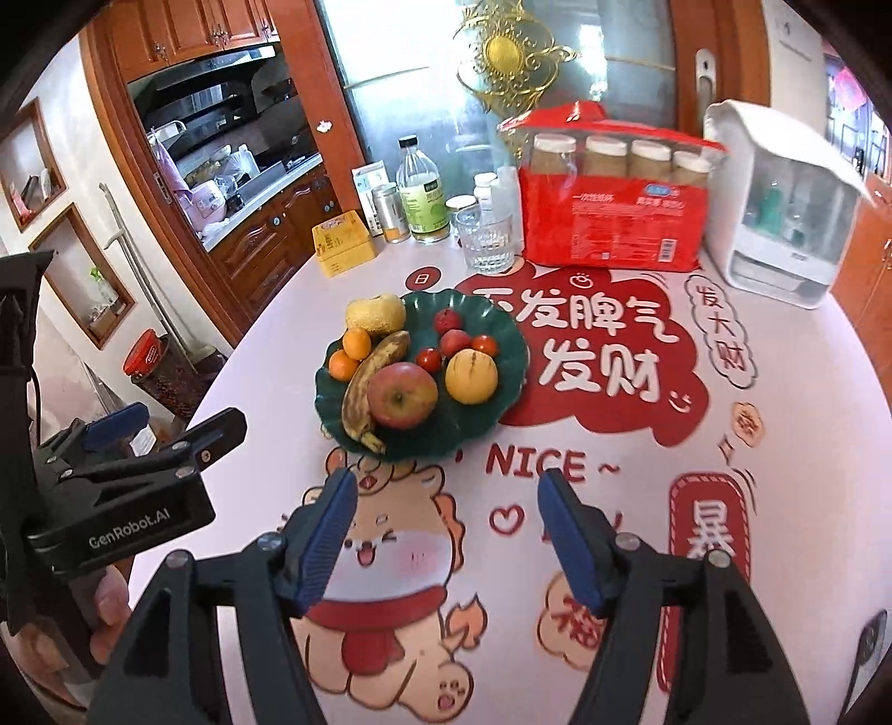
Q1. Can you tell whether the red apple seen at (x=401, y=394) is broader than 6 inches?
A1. No

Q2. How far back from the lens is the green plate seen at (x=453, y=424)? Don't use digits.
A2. Thirteen inches

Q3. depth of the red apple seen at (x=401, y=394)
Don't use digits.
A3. Twelve inches

